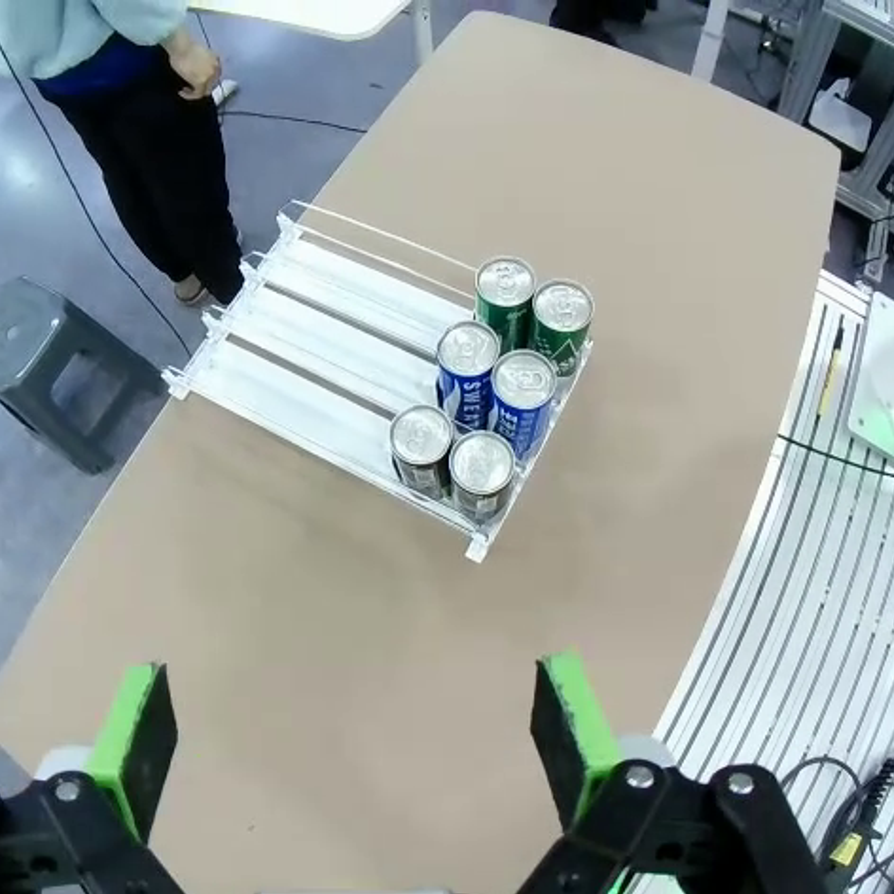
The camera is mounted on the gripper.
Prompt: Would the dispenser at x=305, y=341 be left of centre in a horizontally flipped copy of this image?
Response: no

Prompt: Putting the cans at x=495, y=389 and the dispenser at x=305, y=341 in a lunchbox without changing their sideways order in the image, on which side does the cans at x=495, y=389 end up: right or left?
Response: right

